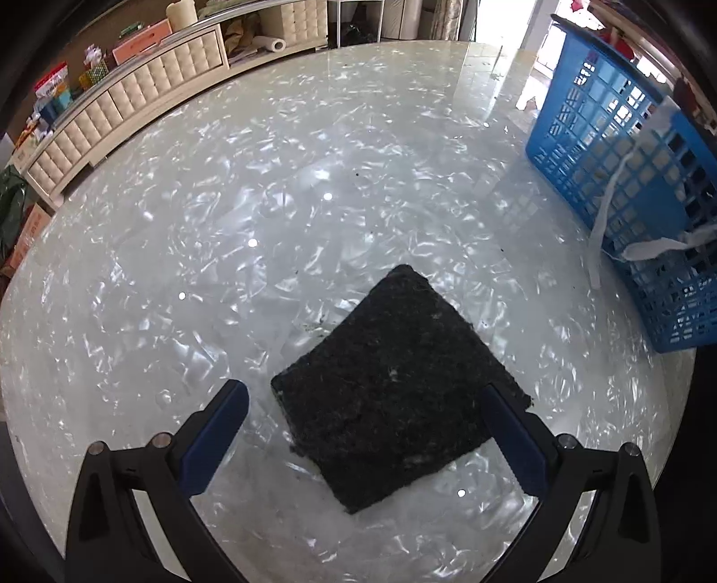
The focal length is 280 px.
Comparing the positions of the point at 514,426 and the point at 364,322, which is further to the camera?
the point at 364,322

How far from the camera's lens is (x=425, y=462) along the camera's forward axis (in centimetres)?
9.6

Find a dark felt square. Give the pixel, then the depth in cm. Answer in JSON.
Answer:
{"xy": [395, 386], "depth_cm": 10.7}

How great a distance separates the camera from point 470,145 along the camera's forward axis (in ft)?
0.582

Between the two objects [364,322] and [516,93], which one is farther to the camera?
[516,93]

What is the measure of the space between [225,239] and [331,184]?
0.229 ft

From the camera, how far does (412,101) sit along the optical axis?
19.5cm

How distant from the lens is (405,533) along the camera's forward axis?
9.3 centimetres

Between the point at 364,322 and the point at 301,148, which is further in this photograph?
the point at 301,148

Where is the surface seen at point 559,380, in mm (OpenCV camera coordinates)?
(110, 44, 120)

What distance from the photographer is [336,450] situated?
9.5 cm

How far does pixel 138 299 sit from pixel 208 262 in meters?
0.053

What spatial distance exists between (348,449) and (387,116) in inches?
8.81

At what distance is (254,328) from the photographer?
123 mm

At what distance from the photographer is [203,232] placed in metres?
0.140

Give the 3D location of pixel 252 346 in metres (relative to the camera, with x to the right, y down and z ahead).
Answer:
(-0.051, 0.021, 0.120)

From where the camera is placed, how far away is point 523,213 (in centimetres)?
15.6

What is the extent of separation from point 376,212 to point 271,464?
0.139 meters

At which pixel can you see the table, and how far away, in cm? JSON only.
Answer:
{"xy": [224, 202], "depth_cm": 14.7}
